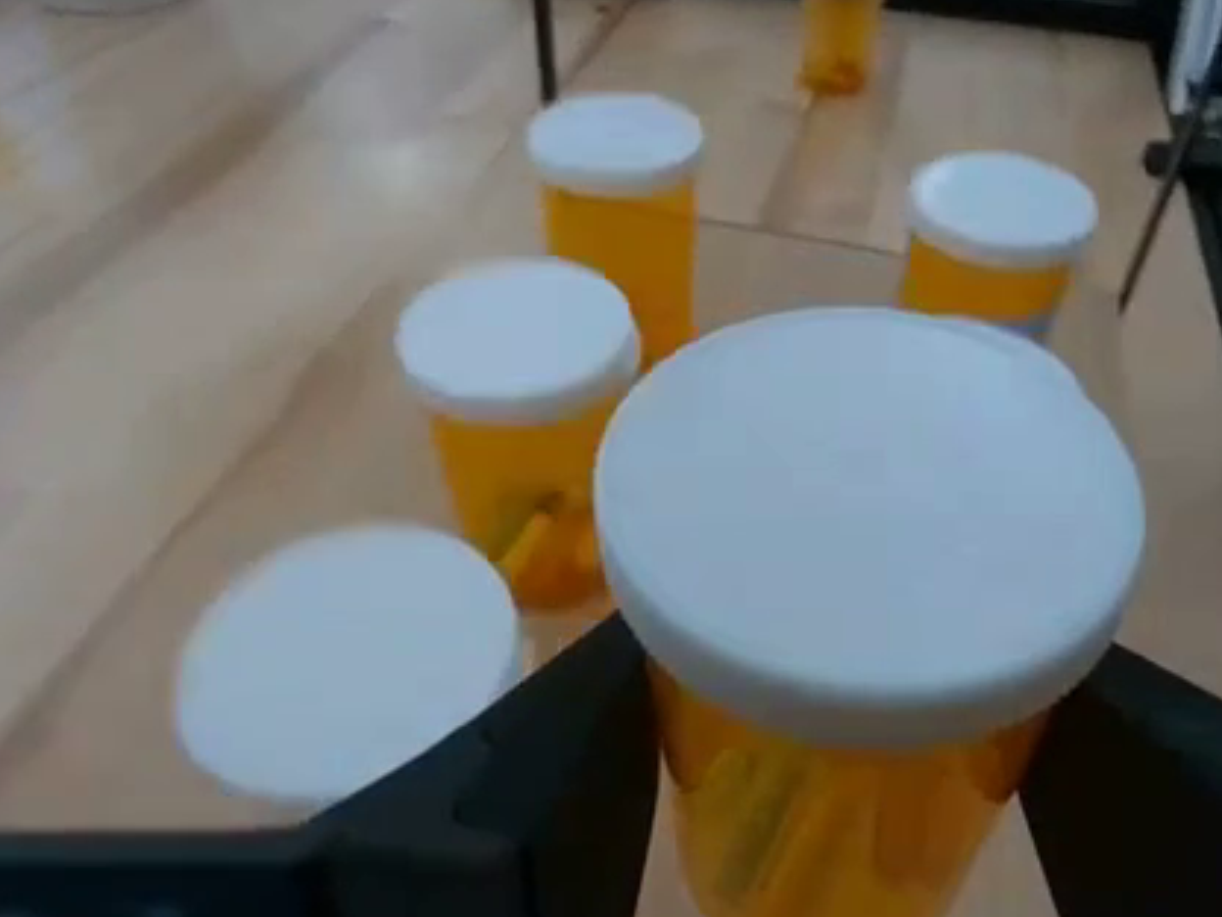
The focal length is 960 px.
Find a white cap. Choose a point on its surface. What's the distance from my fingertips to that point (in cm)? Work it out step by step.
Where the fingertips would meet: at (840, 654), depth ≈ 11.0 cm
White cap: at (873, 504), depth ≈ 7.8 cm
Ahead = object depth − fingertip depth = 7.8 − 11.0 = -3.2 cm
Right of the fingertips ≈ 0.0 cm
Down from the fingertips ≈ -1.8 cm
Distance = √(ahead² + right² + down²) = √((-3.2)² + 0.0² + (-1.8)²) = 3.7 cm
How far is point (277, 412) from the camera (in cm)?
33.1
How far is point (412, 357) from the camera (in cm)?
18.0
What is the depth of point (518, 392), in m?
0.17
